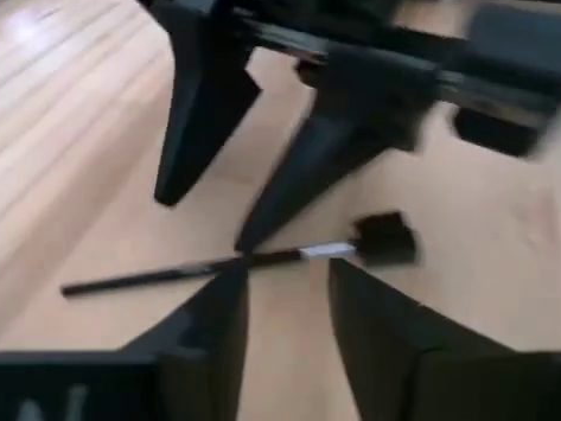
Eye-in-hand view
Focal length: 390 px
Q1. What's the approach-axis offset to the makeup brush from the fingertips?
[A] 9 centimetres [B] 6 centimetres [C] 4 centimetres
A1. [B]

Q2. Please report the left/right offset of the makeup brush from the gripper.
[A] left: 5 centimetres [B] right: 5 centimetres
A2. [B]

